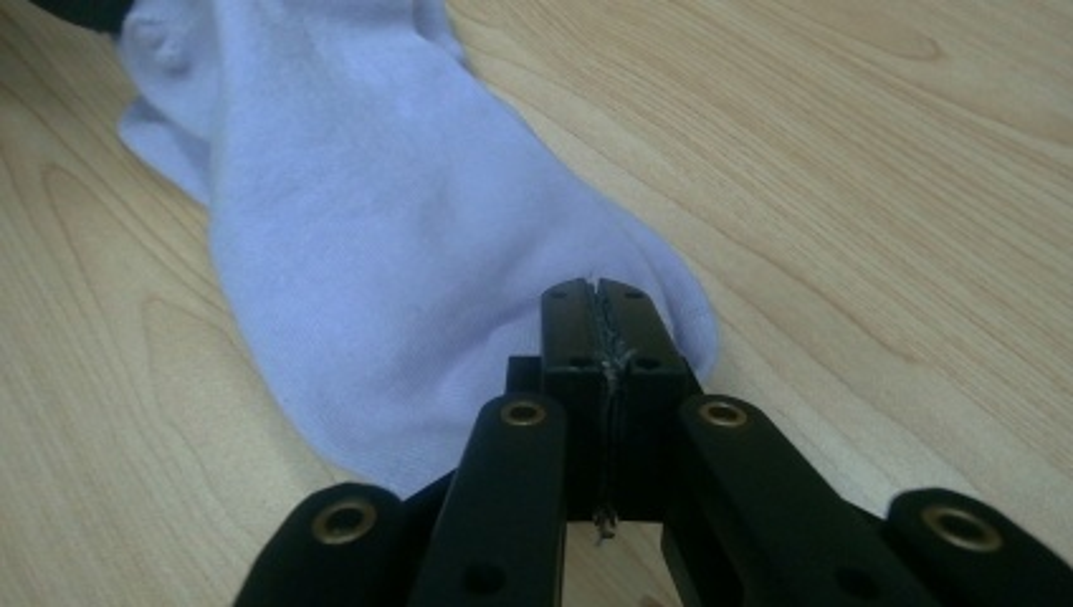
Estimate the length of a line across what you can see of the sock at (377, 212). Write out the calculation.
Physical size ~ 7.0 cm
Edge pixels: (229, 299), (527, 126)
Size in pixels = sqrt((527 - 229)**2 + (299 - 126)**2) = 345 px
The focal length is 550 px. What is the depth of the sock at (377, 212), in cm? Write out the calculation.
Distance = focal length * physical size / size in pixels = 550 * 7.0 / 345 = 11.2 cm
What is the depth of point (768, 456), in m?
0.06
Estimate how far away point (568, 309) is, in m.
0.09
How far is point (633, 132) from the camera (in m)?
0.16
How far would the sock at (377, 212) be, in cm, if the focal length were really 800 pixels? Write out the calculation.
Distance = focal length * physical size / size in pixels = 800 * 7.0 / 345 = 16.2 cm
